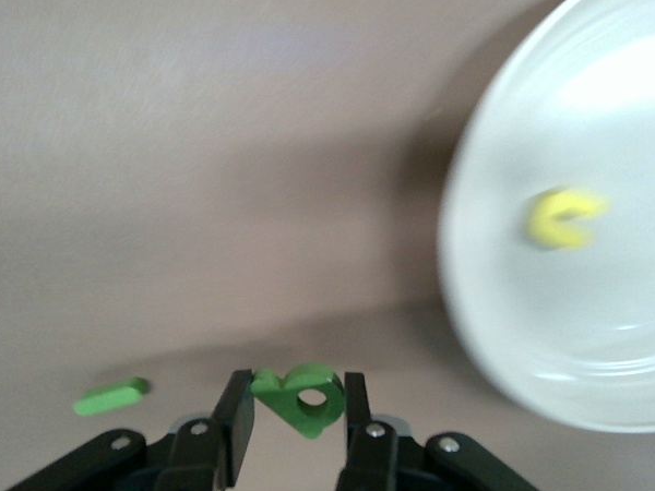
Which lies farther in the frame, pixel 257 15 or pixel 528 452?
pixel 528 452

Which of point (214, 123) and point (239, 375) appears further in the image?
point (214, 123)

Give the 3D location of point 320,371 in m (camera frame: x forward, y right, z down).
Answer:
(0.150, -0.003, 0.045)

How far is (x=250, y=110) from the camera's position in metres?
0.171

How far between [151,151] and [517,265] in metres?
0.166

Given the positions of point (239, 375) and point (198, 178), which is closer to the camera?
point (239, 375)

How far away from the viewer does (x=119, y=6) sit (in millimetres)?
159

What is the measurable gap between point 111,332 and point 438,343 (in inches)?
6.08

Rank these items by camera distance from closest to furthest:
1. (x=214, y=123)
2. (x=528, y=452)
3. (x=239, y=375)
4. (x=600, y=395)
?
(x=239, y=375), (x=214, y=123), (x=600, y=395), (x=528, y=452)

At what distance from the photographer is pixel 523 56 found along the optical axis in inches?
5.69

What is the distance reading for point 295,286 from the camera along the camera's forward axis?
193mm

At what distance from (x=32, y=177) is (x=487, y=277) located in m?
0.199

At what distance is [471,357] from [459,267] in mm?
62

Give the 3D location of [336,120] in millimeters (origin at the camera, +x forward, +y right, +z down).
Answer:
(173, 4, -51)

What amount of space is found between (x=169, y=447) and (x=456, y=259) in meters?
0.118

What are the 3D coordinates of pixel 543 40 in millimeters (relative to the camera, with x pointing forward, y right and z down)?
(147, 76, -72)

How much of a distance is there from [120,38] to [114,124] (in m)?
0.033

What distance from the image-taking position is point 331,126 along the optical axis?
0.570 ft

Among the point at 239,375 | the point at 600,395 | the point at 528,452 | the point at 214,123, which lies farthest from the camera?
the point at 528,452

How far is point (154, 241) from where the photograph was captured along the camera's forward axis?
18.5cm

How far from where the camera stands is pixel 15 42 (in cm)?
16.1

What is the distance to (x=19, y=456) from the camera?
0.215 meters

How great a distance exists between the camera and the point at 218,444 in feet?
0.368
